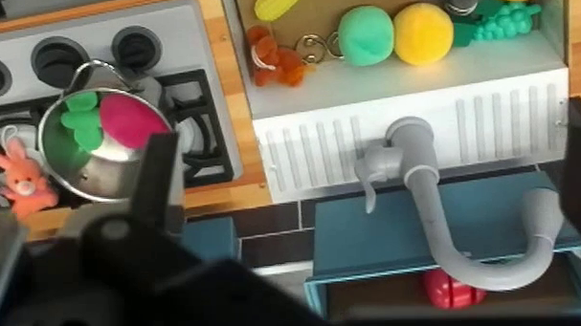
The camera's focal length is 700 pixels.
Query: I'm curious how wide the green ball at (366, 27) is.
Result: I'd estimate 6.1 centimeters.
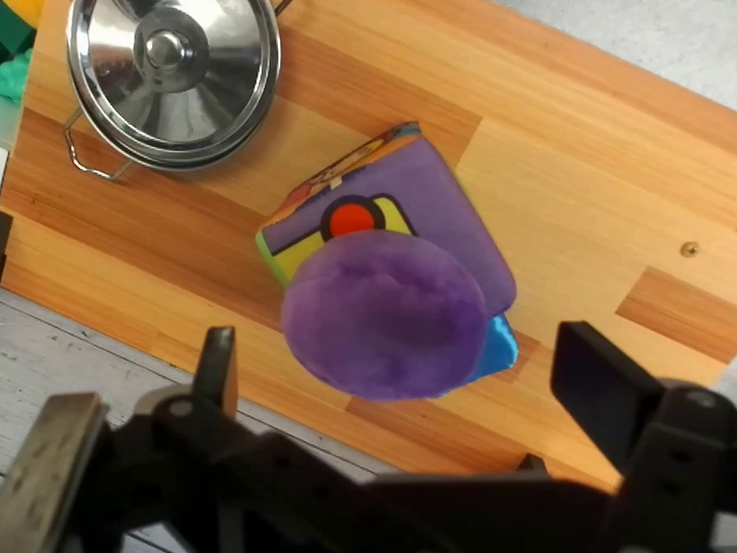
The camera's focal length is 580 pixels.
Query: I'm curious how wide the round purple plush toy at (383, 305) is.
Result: I'd estimate 6.4 centimeters.
